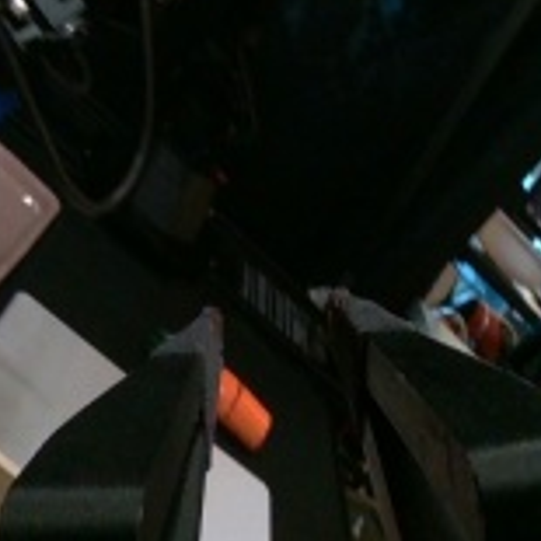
the spot at pixel column 403, row 343 distance to camera ... 110mm
depth of the spot at pixel column 378, row 256 ... 791mm
the spot at pixel column 518, row 235 distance to camera ... 837mm
more distant: the spot at pixel column 497, row 270 or the spot at pixel column 434, row 78 ... The spot at pixel column 497, row 270
the spot at pixel column 263, row 336 distance from lens ... 667mm
depth to the spot at pixel column 326, row 64 ... 722mm
